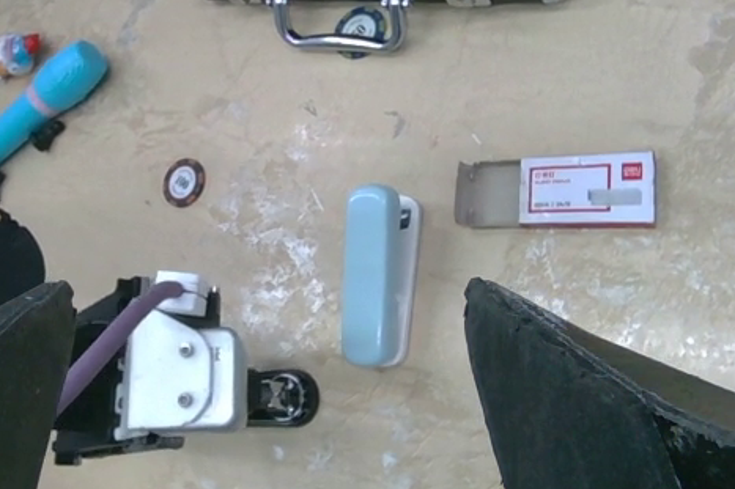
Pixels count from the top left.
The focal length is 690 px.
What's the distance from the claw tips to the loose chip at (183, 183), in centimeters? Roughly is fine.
roughly 40 cm
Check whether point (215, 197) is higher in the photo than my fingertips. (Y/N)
Y
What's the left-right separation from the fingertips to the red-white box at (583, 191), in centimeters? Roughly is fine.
17 cm to the right
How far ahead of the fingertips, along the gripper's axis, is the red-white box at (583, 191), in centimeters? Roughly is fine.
roughly 18 cm
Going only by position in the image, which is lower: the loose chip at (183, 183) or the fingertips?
the fingertips
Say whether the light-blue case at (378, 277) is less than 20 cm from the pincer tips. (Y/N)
N
